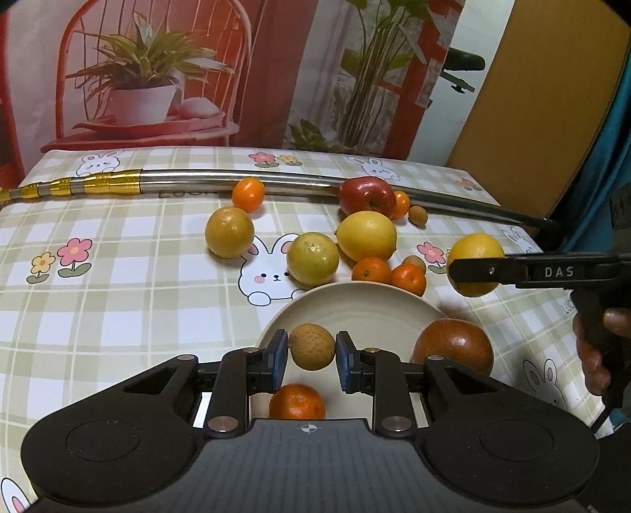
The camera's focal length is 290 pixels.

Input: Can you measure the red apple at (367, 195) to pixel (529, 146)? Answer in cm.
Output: Close to 51.0 cm.
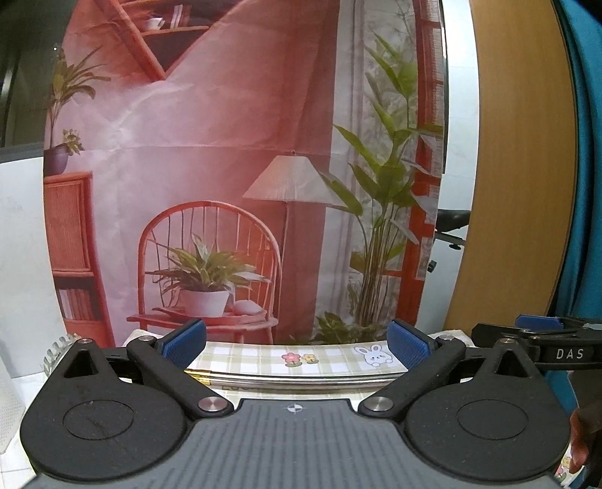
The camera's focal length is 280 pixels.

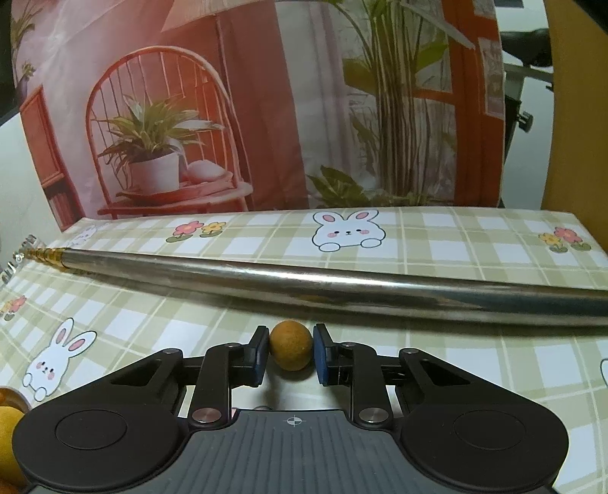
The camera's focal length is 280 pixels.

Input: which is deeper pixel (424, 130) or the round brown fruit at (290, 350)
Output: Pixel (424, 130) is further away.
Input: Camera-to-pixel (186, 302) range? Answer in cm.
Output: 22.9 cm.
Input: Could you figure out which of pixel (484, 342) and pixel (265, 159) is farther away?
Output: The more distant is pixel (265, 159).
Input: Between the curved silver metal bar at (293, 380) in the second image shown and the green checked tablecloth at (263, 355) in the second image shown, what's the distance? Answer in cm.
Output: 12.8 cm
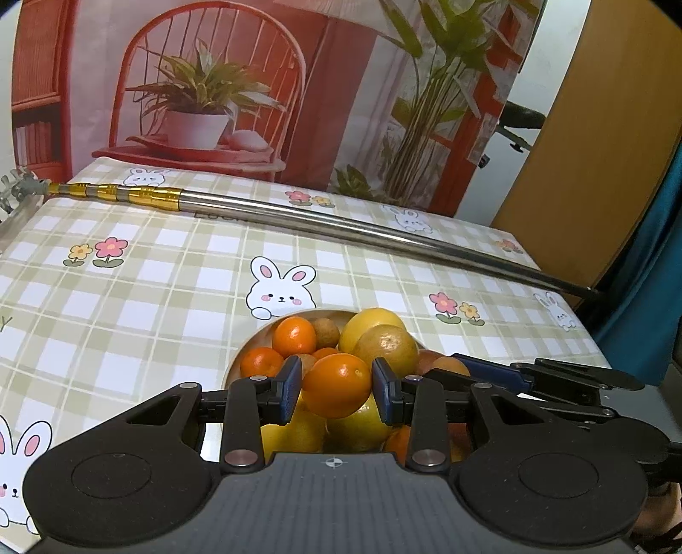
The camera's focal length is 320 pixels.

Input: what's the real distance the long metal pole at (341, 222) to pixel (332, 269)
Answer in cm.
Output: About 7.3 cm, straight-line.
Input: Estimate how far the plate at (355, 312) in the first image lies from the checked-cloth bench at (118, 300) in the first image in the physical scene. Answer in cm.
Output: roughly 19.4 cm
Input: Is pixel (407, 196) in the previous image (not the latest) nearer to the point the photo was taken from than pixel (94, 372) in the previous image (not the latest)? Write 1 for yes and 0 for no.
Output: 0
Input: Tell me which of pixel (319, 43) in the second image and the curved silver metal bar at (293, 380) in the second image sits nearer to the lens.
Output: Going with the curved silver metal bar at (293, 380) in the second image.
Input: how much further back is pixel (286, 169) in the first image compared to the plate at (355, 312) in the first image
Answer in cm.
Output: 16.5 cm farther.
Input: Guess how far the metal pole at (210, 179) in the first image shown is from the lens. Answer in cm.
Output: Maybe 30.6 cm.
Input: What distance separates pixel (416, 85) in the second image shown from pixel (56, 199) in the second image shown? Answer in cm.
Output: approx 108.3 cm
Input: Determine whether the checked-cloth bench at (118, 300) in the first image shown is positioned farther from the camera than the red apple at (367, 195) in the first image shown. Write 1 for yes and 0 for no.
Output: 0
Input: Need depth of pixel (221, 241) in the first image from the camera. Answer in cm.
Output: Maybe 23.9 cm.
